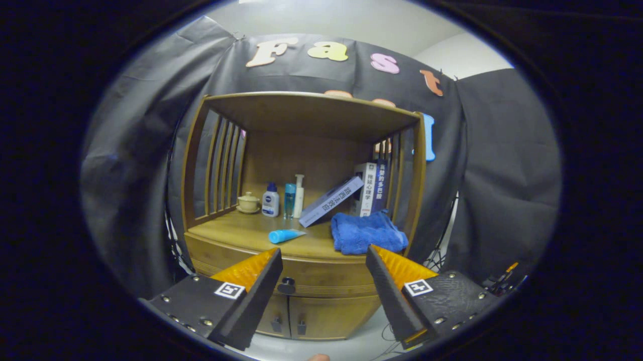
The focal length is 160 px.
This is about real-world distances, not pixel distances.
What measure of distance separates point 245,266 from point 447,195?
1.014 metres

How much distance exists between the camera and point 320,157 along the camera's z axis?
658 millimetres

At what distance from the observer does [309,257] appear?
12.69 inches

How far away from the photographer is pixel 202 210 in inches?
24.88

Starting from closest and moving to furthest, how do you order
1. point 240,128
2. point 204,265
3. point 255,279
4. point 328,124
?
point 255,279 → point 204,265 → point 328,124 → point 240,128

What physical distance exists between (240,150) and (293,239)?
488 millimetres

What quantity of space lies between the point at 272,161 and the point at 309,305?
0.608 meters

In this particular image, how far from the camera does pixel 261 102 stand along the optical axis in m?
0.336

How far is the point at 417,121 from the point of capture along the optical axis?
1.076 ft

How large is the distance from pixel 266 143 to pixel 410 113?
21.73 inches

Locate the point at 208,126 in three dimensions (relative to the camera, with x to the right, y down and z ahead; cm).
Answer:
(-58.1, -34.7, 60.7)

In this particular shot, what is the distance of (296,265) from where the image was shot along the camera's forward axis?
0.307 meters

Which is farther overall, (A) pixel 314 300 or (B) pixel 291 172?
(B) pixel 291 172

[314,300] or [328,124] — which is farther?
[328,124]

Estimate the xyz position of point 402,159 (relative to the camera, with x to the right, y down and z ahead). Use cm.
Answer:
(21.4, -8.9, 41.6)

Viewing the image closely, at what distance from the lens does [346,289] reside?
325 mm

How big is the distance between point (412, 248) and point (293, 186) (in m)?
0.798

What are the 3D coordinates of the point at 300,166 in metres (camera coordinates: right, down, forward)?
(-0.103, -0.097, 0.655)

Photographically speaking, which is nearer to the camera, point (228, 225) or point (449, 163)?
point (228, 225)

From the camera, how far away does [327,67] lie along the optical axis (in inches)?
23.64

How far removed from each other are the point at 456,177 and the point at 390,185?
25.85 inches

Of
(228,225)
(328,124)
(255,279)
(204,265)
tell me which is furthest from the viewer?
(328,124)

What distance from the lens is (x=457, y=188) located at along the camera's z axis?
766mm
